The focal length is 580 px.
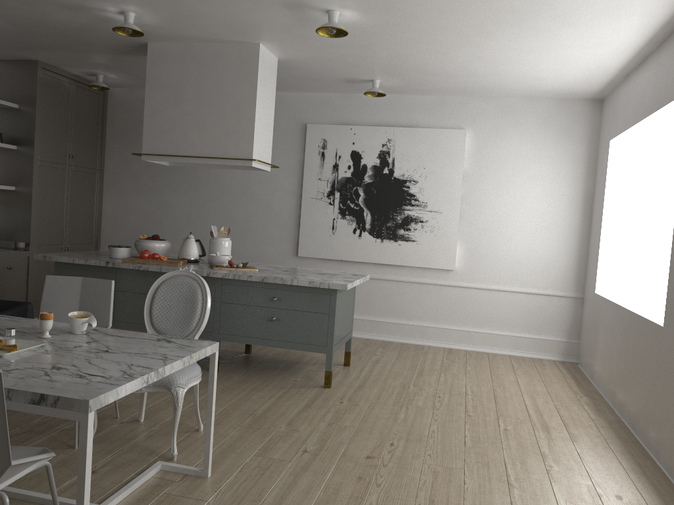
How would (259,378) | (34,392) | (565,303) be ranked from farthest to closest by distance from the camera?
(565,303)
(259,378)
(34,392)

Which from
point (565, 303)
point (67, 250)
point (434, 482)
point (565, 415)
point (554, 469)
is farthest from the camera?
point (67, 250)

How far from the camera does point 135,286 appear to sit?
4217 mm

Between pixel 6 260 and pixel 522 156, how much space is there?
4695 mm

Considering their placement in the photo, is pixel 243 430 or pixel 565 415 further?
pixel 565 415

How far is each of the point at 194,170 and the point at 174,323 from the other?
11.2 feet

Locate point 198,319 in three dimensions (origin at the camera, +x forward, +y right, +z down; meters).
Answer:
(2.95, -0.70, 0.34)

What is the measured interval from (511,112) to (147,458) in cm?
430

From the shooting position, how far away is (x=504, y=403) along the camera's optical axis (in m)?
3.88

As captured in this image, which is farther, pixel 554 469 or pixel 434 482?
pixel 554 469

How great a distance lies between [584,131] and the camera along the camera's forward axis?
5.24 metres

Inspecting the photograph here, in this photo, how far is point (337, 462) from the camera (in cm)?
274

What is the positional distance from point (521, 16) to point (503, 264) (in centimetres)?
262

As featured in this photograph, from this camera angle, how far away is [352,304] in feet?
14.7

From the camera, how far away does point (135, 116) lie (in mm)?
6216

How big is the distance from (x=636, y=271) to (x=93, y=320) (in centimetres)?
458

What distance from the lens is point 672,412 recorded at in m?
2.92

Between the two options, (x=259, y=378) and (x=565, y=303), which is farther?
(x=565, y=303)

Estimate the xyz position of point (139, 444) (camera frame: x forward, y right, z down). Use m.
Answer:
(2.78, -0.94, 0.92)

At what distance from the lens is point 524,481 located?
8.79ft

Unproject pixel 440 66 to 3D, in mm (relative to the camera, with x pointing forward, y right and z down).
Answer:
(4510, 801, -1437)

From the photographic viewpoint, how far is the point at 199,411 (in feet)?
10.8

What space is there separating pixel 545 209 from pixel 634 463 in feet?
9.21
